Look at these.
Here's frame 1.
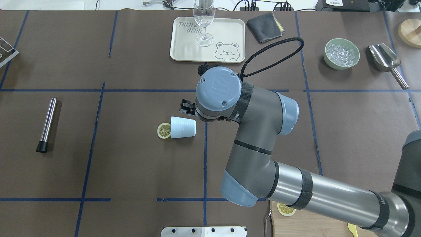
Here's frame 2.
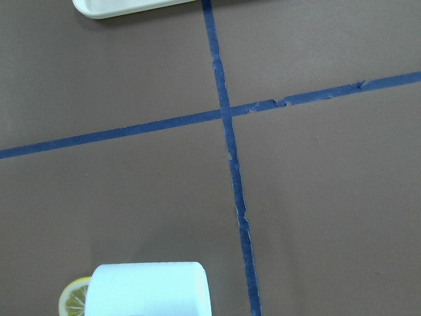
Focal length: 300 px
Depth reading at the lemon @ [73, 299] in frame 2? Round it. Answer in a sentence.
Its depth is about 29 cm.
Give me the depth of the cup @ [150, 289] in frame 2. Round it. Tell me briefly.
Roughly 23 cm.
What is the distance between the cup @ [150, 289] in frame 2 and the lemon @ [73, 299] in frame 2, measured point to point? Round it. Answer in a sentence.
I get 11 cm.
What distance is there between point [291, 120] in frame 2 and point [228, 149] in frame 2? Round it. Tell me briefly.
~7 cm
